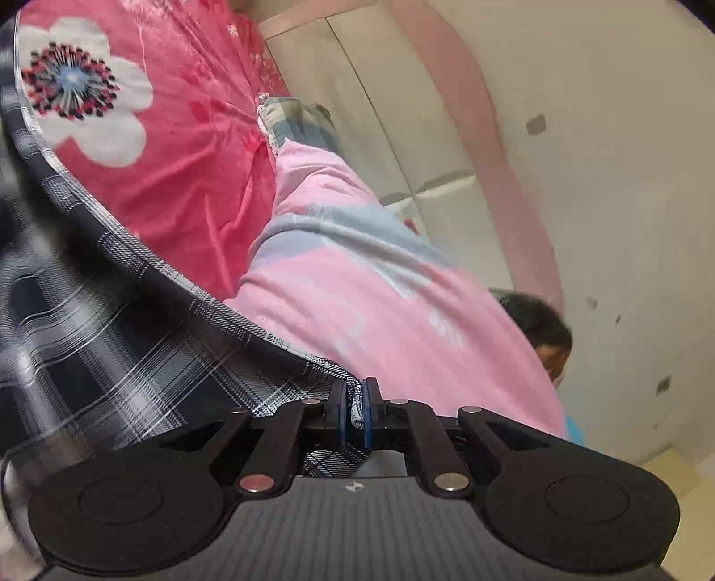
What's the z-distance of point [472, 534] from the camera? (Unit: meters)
0.042 meters
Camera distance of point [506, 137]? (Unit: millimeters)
803 millimeters
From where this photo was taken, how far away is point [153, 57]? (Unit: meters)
0.292 meters
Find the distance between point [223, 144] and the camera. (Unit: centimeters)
41.6 centimeters
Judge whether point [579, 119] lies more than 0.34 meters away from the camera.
Yes
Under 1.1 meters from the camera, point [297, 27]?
Yes
